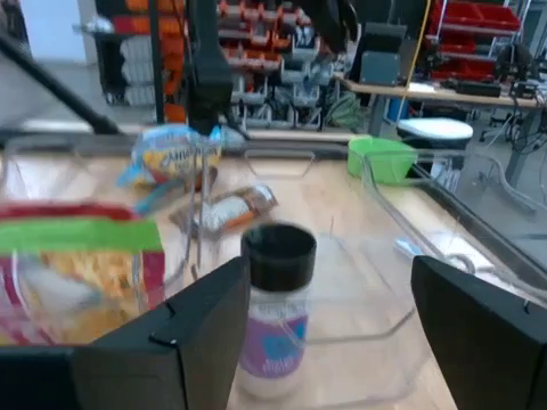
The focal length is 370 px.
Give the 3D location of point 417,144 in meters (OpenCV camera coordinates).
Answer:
(0.827, -0.349, 2.062)

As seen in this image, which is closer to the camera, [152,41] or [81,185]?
[81,185]

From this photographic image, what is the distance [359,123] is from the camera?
137.71 inches

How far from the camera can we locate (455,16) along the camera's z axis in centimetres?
420.1

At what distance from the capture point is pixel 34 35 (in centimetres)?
450.8

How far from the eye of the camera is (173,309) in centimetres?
7.1

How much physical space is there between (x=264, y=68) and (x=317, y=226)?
1906 millimetres

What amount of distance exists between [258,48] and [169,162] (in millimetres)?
1875

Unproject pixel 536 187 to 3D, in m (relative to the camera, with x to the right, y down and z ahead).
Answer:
(2.243, -0.152, 2.993)

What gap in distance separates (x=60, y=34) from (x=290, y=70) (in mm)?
3690

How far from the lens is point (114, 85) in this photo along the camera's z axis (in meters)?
3.512

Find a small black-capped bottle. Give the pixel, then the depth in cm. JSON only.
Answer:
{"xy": [274, 297], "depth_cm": 20.3}

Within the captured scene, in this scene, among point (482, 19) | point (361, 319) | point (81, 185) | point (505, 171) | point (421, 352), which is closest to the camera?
point (421, 352)

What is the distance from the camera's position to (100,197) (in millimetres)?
504

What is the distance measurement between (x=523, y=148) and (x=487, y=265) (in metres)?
2.839

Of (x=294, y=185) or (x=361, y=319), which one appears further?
(x=294, y=185)

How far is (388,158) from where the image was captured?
0.647m

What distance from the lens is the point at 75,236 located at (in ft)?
0.582
